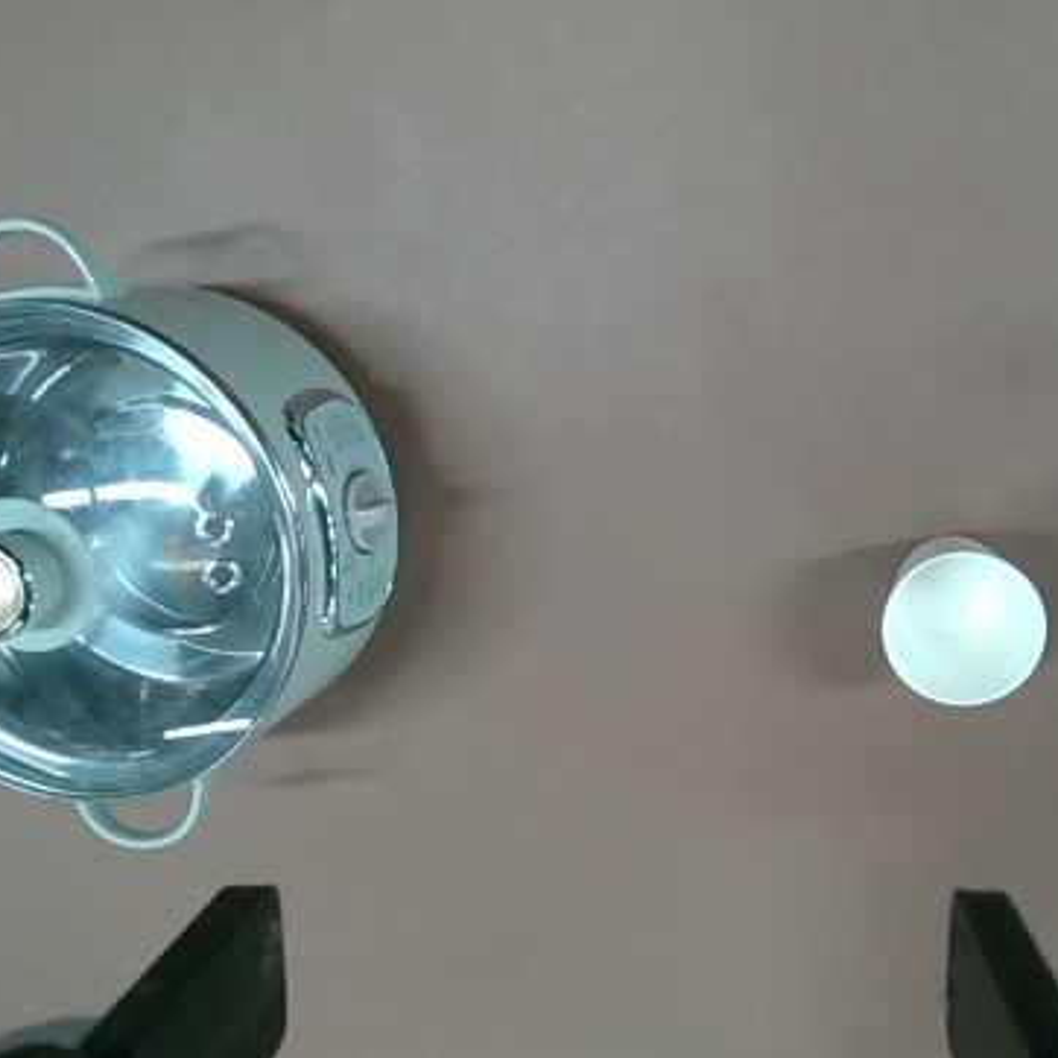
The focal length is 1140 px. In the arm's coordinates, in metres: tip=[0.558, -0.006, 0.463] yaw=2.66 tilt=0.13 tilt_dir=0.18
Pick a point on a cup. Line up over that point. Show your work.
Cup: pixel (965, 621)
Where the gripper would land: (759, 491)
Error right in the image: about 0.102 m
Error up in the image: about -0.052 m
Image right, in the arm's axes = (cos(yaw), sin(yaw)) = (cos(2.66), sin(2.66)) = (-0.886, 0.463)
Image up, in the arm's axes = (-sin(yaw), cos(yaw)) = (-0.463, -0.886)
Move = error right * image right + error up * image up = 0.102 * (-0.886, 0.463) + (-0.052) * (-0.463, -0.886) = (-0.066, 0.093) m
New position = tip + move = (0.558, -0.006) + (-0.066, 0.093) = (0.492, 0.087) m
Distance to move = sqrt((-0.066)^2 + 0.093^2) = 0.114 m
Lined up before the move (within 0.02 m)? 0.114 >= 0.02, so no
